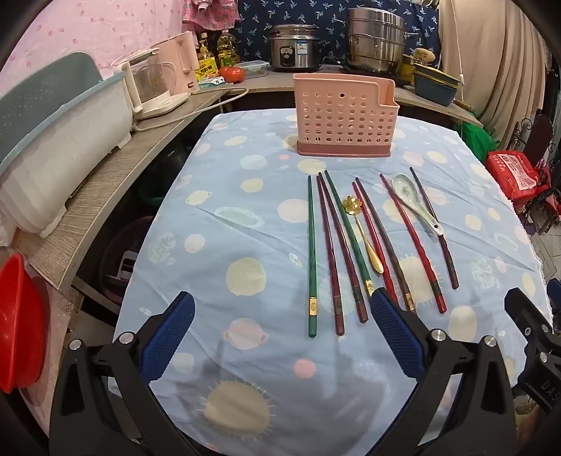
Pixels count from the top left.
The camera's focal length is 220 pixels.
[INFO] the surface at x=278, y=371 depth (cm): 16.3
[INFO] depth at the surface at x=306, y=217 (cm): 28.1
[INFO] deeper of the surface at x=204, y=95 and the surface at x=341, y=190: surface at x=204, y=95
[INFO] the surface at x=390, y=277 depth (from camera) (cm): 21.2
